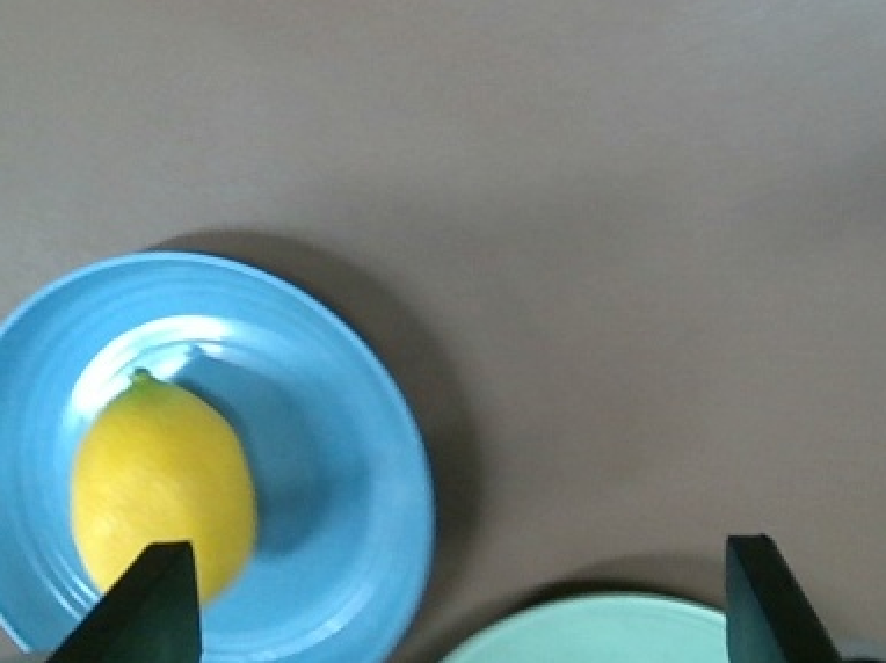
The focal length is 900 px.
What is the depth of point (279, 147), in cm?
35.1
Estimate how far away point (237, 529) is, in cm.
32.9
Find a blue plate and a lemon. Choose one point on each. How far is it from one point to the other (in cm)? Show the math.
Blue plate: at (323, 601), depth ≈ 36.2 cm
Lemon: at (158, 464), depth ≈ 31.2 cm
Gap in the image plane ≈ 8.3 cm
Depth gap = 36.2 − 31.2 = 5.0 cm
Straight-line distance = √(gap in the image plane² + depth gap²) = √(8.3² + 5.0²) = 9.7 cm
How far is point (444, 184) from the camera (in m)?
0.347
